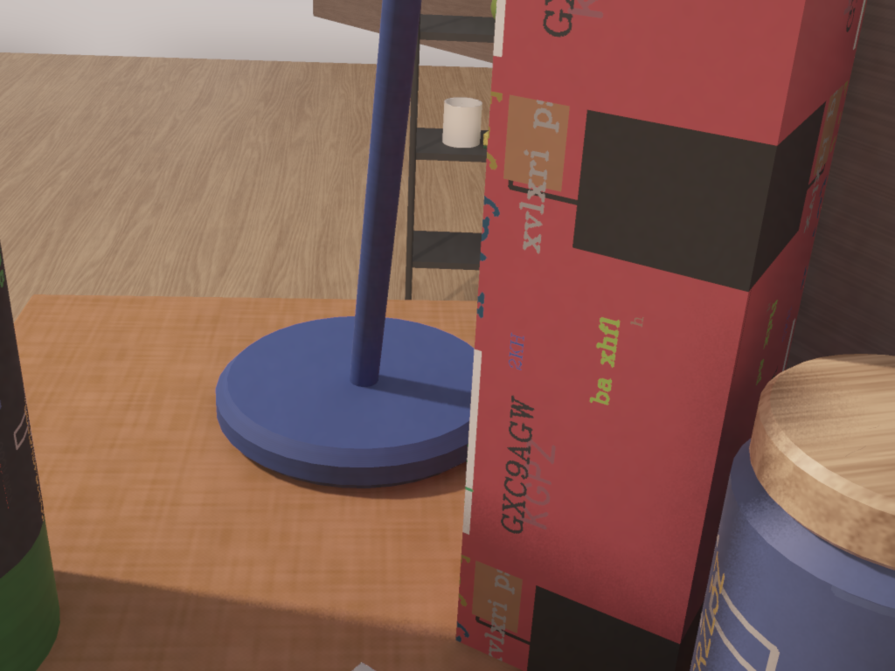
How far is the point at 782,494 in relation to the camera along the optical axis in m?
0.210

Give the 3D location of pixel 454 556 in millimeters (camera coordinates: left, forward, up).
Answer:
(-3, 367, -77)

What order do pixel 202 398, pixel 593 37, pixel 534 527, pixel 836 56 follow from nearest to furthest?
pixel 593 37, pixel 836 56, pixel 534 527, pixel 202 398

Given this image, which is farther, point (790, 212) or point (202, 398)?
point (202, 398)

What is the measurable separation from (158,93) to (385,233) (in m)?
3.909

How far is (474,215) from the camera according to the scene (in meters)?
3.036

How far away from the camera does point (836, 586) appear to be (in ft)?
0.660

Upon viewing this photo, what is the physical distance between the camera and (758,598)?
0.715 feet

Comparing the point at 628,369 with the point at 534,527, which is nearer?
the point at 628,369

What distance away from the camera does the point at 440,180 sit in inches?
129.58

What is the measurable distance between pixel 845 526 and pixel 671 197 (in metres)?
0.081

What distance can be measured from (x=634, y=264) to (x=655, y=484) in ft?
0.195

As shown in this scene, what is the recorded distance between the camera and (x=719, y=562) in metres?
0.235

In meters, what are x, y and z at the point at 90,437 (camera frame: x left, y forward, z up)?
(0.143, 0.423, -0.041)

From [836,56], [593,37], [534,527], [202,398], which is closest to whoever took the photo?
[593,37]

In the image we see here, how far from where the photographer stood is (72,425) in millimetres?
430

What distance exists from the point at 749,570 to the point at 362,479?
197mm

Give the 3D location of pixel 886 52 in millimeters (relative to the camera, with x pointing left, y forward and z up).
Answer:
(-112, 270, 72)

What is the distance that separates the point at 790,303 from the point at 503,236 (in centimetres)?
8.8

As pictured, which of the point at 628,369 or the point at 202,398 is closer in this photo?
the point at 628,369

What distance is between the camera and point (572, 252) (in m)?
0.256

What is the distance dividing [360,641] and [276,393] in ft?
0.416

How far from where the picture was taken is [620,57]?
231 mm
